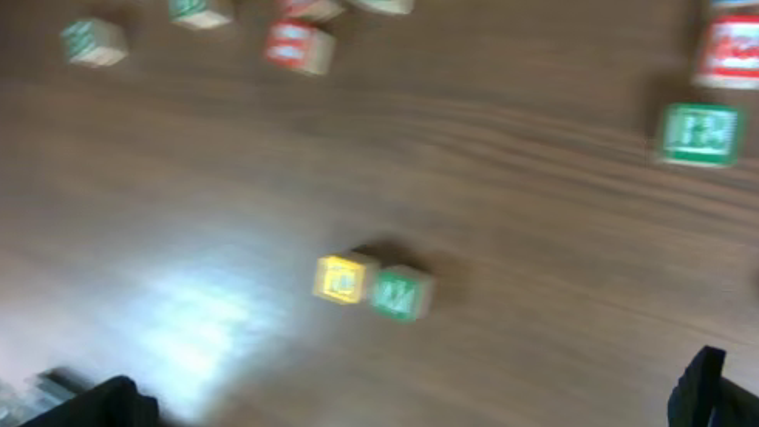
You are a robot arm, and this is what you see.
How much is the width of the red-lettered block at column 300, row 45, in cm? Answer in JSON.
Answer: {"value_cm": 3.3}
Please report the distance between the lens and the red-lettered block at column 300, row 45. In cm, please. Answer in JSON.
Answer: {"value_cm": 36.8}
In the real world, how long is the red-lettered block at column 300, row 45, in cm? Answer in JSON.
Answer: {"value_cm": 4.7}
